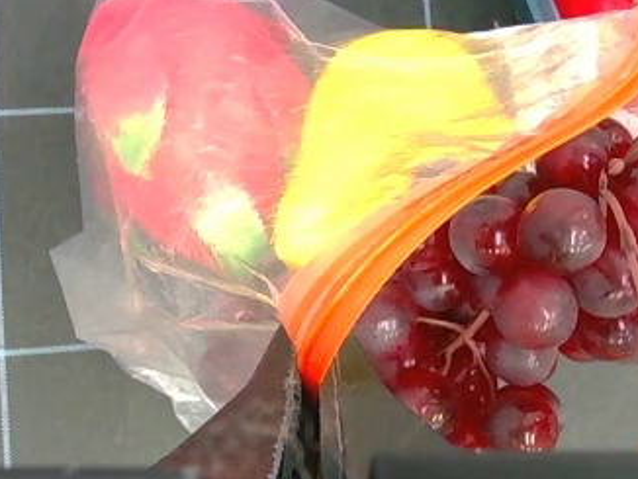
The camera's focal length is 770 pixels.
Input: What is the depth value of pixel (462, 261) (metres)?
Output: 0.193
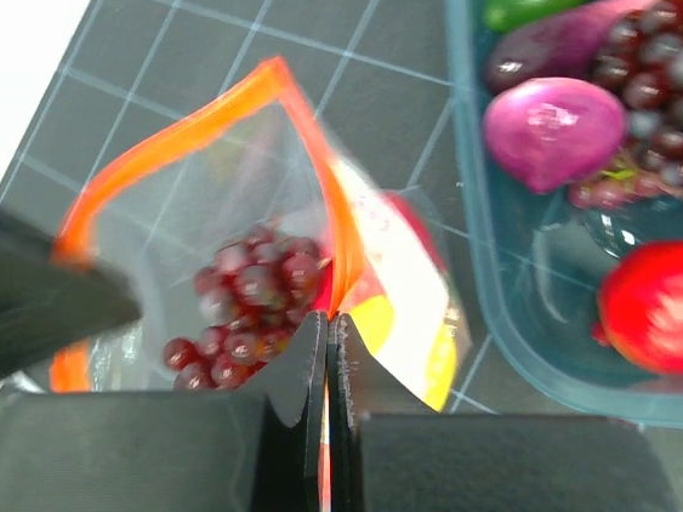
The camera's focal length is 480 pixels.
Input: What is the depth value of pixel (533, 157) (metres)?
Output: 0.277
